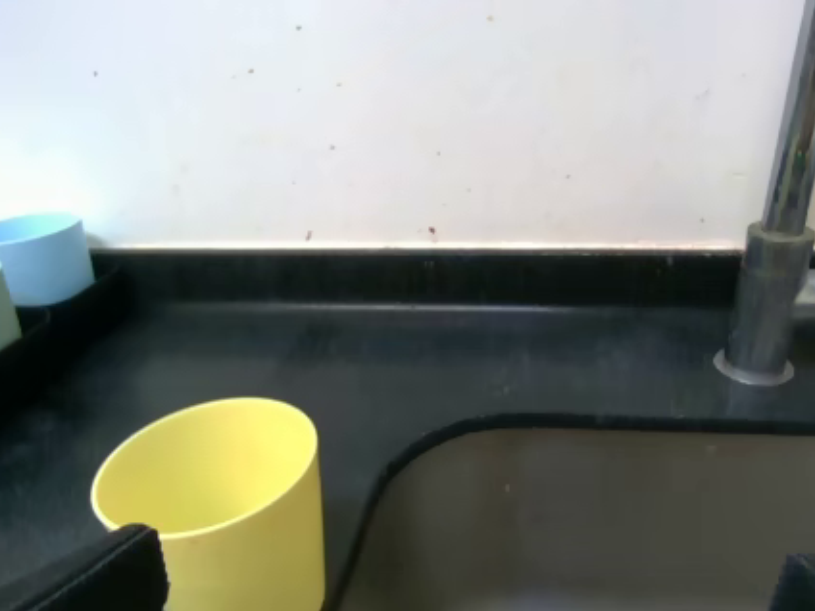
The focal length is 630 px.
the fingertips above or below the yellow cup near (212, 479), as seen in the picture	below
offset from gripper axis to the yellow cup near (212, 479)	10.8 cm to the left, 9.3 cm down
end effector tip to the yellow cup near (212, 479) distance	19.4 cm
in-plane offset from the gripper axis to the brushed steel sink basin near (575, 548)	6.4 cm to the right, 22.5 cm down
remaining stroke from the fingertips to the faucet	27.1 cm
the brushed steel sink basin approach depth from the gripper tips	22.6 cm
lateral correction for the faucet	right
